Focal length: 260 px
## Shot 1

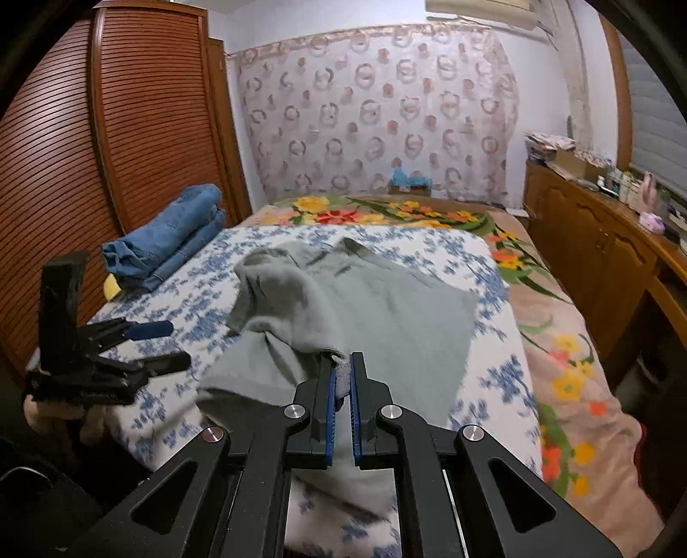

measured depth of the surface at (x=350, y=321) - 282 mm.
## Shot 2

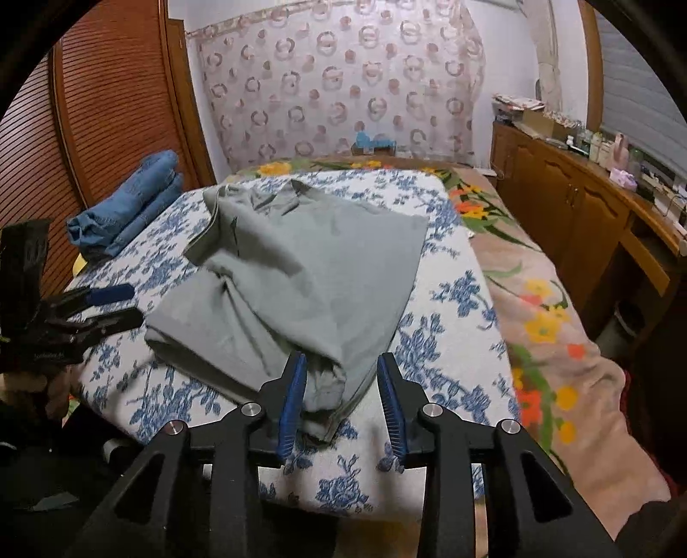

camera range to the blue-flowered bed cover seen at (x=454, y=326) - 193 mm.
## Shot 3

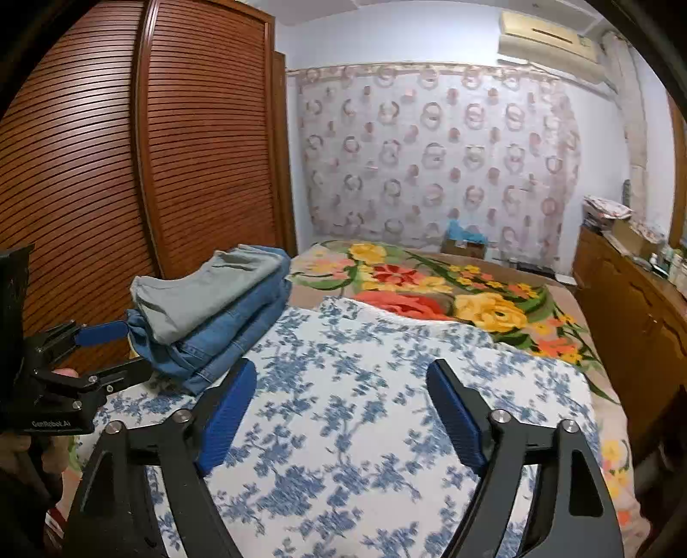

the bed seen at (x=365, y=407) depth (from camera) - 299 mm.
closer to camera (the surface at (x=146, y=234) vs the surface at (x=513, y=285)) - The surface at (x=146, y=234).
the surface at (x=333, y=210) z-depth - 2214 mm.
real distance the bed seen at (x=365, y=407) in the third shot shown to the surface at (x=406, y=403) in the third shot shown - 50 mm.
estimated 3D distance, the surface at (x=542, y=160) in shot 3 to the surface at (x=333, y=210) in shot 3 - 1751 mm.
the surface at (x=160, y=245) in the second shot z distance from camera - 344 mm.
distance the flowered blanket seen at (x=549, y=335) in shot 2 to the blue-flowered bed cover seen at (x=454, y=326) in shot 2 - 440 mm.
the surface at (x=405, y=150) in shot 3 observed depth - 1744 mm.
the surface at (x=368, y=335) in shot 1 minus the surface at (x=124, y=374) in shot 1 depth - 121 mm.
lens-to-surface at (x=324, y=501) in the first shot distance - 143 mm.
